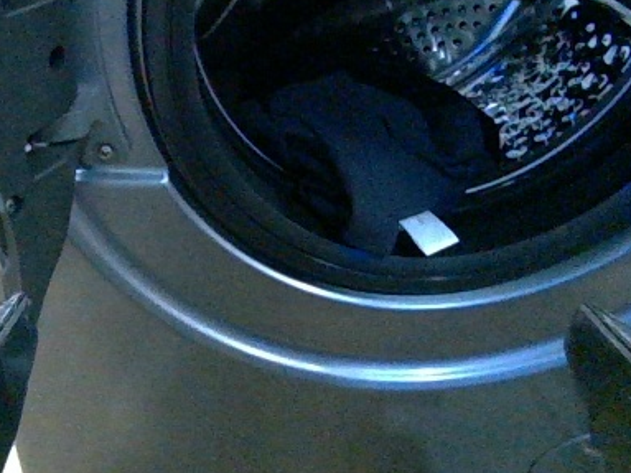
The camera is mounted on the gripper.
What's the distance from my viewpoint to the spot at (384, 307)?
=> 0.453 m.
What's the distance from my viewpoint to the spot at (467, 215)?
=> 0.491 m.
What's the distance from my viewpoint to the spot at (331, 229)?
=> 0.454 m.
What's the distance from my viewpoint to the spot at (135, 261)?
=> 0.393 m.
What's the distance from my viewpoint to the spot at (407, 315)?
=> 0.459 m.
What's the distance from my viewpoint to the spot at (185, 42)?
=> 0.326 m.
